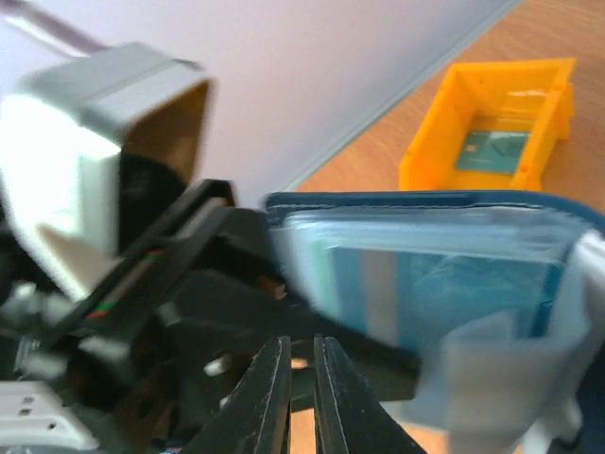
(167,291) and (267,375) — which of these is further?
(167,291)

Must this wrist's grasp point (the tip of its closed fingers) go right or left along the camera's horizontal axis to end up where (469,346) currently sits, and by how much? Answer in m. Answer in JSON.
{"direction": "right", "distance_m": 0.044}

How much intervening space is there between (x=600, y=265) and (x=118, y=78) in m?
0.10

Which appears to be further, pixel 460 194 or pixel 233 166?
pixel 233 166

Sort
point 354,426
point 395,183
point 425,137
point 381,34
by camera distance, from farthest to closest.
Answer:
1. point 381,34
2. point 395,183
3. point 425,137
4. point 354,426

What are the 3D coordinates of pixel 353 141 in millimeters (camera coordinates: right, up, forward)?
(82, 129, 578)

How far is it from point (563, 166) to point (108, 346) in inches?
17.01

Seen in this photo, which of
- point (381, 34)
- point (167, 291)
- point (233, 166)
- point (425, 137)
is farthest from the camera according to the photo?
point (233, 166)

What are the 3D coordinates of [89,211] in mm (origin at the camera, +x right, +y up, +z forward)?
(-47, 3, 83)

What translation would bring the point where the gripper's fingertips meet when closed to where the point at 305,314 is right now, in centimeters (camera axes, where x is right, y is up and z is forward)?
(0.1, 0.6, 1.9)

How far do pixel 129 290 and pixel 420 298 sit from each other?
0.280ft

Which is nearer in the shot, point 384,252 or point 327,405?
point 327,405

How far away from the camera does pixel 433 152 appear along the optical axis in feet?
1.35

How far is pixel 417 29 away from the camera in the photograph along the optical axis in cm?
55.2

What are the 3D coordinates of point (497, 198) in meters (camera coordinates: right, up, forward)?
(0.046, 0.006, 0.086)

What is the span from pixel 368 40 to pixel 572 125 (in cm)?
29.1

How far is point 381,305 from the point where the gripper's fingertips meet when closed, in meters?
0.03

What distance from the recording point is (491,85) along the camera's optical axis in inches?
15.90

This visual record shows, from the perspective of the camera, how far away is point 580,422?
0.269 feet

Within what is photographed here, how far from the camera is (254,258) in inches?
5.08

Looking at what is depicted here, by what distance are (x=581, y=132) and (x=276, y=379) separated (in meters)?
0.44

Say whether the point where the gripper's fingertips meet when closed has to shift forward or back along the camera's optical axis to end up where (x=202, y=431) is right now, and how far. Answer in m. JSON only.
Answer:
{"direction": "back", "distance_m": 0.041}

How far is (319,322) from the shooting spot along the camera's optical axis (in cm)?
11.4

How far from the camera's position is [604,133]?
367 mm

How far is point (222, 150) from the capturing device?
579 mm

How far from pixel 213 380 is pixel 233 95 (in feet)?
1.55

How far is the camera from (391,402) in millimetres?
122
